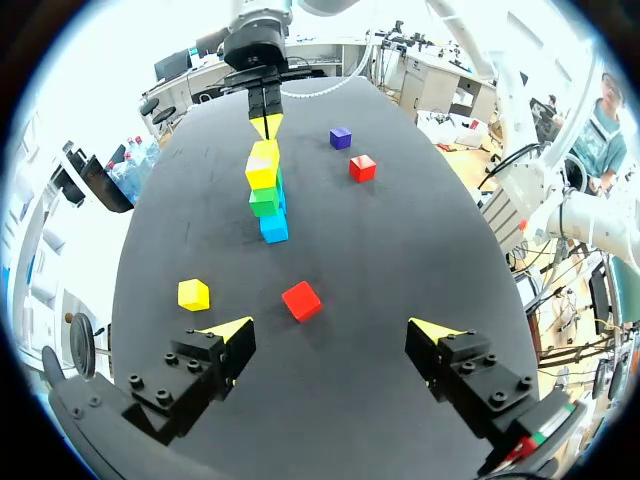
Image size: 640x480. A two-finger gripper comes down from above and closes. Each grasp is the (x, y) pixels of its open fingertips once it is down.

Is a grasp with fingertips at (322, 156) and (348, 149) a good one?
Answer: No

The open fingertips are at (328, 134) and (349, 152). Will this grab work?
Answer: Yes

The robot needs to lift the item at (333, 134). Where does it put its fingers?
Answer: [[326, 145], [354, 139]]

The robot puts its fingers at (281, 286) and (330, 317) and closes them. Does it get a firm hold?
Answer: Yes

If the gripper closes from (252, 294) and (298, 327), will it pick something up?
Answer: No

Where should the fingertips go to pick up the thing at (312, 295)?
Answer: [[283, 316], [323, 292]]

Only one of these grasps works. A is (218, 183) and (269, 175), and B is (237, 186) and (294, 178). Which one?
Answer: B

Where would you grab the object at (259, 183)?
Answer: [[243, 187], [287, 179]]

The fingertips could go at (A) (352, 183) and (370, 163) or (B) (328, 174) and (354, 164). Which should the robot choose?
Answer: A

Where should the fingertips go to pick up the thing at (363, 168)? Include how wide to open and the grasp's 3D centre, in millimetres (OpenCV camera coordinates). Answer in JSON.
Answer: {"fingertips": [[348, 160], [378, 185]], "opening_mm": 73, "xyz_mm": [53, -117, 326]}

